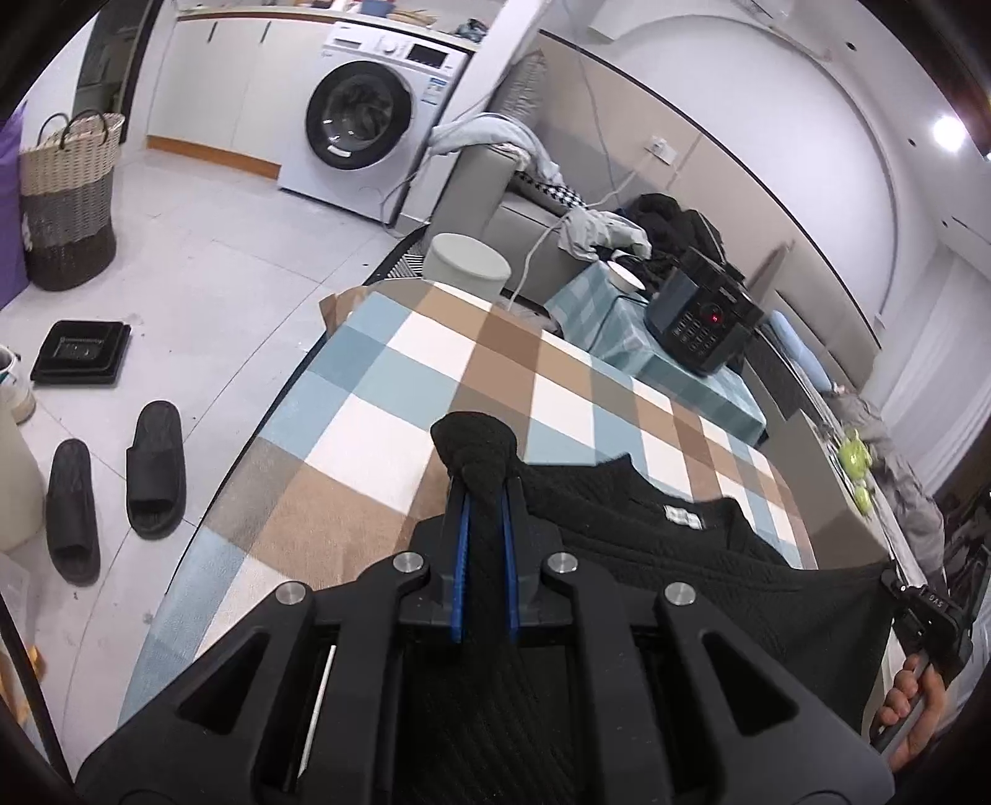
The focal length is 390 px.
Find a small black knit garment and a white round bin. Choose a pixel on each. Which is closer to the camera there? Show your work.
Small black knit garment: at (682, 558), depth: about 24.0 cm
White round bin: at (468, 264), depth: about 128.9 cm
Depths: 24.0 < 128.9
Closer to the camera: small black knit garment
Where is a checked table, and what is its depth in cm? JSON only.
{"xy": [434, 372], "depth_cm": 32.0}
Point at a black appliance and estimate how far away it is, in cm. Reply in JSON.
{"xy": [700, 316], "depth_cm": 84.4}
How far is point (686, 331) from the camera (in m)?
0.877
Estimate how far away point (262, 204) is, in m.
1.528
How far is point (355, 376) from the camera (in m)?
0.279
